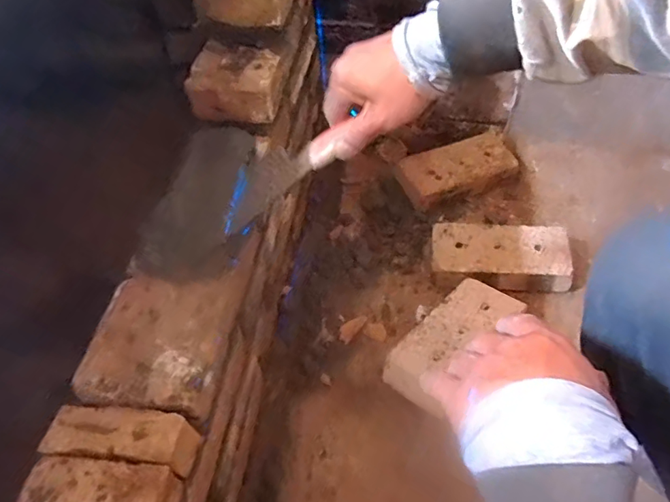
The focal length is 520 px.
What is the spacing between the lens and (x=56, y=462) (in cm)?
43.8

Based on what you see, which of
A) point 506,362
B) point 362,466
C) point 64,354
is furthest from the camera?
point 64,354

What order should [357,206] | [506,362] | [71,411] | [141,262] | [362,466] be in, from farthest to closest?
[357,206]
[362,466]
[141,262]
[71,411]
[506,362]

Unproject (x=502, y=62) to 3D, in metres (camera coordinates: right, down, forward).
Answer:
(0.127, -0.143, 0.375)

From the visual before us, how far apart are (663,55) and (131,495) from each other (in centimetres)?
49.5

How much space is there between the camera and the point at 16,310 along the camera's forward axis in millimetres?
789

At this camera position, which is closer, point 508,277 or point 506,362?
point 506,362

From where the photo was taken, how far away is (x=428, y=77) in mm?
389

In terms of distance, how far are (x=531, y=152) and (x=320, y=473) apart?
2.557 ft

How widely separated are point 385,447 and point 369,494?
63 mm

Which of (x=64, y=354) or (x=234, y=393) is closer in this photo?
(x=234, y=393)

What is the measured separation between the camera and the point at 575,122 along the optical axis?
3.427 feet

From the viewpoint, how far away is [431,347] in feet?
2.295

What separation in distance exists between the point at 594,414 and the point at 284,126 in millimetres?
616

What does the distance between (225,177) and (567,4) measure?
0.434m

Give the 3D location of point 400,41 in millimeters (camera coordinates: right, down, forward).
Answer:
(51, -161, 390)

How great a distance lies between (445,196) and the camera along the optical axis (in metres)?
0.981

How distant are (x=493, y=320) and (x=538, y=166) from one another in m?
0.467

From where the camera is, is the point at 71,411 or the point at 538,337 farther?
the point at 71,411

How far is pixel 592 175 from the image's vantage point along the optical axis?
104.4 centimetres

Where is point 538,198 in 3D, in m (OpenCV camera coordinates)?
(0.415, -0.106, 1.005)

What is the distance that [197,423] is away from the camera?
1.574 feet

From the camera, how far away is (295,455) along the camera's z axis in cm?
69.6
